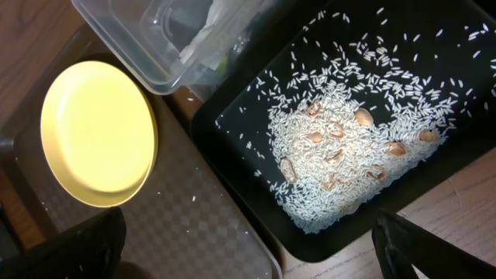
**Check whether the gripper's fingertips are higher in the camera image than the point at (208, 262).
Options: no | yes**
yes

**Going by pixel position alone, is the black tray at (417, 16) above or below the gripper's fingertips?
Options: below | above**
above

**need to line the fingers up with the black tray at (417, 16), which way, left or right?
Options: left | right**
right

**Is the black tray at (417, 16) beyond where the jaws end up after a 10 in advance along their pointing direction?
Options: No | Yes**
No

